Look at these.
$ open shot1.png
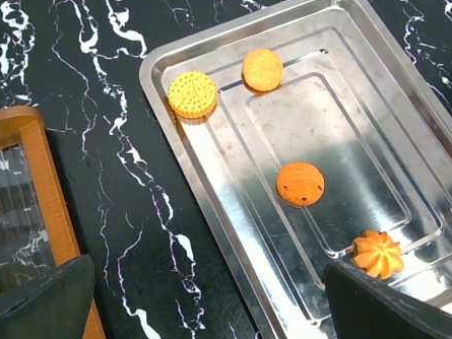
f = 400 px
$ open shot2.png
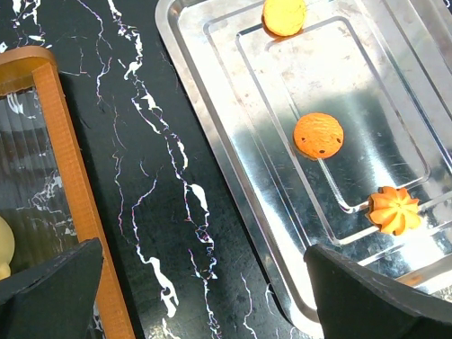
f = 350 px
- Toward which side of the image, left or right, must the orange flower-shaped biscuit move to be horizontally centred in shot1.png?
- left
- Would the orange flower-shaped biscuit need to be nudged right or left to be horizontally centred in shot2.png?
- left
